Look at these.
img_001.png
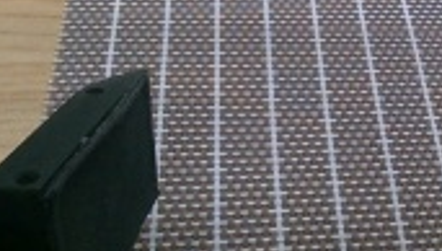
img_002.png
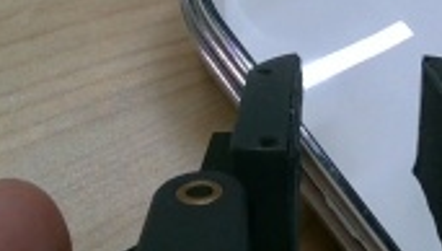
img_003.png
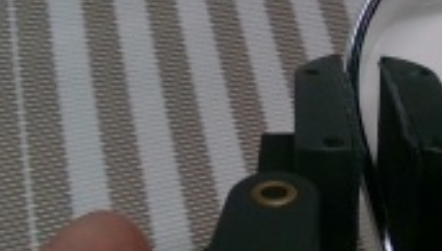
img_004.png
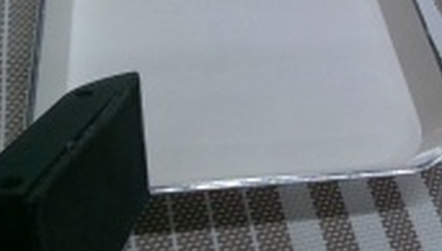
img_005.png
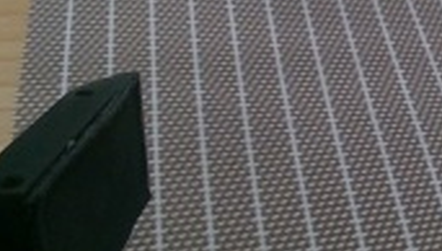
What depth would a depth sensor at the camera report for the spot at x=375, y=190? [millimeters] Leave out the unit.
154
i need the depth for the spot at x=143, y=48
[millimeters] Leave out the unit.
180
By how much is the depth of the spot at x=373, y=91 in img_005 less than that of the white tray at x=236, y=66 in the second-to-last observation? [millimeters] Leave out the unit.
56
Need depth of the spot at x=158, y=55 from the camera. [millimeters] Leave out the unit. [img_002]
142
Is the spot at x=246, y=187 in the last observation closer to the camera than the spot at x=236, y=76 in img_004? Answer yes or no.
Yes.
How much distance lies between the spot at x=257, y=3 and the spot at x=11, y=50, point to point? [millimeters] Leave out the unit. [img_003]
90
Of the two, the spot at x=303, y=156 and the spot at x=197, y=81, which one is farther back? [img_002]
spot at x=197, y=81
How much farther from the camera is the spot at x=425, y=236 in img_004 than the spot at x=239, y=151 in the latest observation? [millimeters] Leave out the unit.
34
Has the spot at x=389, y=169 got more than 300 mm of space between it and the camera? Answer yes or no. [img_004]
No.
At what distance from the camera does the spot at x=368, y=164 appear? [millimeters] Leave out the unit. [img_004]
208
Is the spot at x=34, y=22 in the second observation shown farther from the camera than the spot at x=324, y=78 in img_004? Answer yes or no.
No.
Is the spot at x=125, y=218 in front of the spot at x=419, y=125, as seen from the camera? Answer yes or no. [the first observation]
Yes.
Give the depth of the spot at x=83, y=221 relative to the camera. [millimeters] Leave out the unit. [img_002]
123
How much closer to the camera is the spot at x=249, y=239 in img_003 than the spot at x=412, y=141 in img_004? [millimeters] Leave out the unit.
149
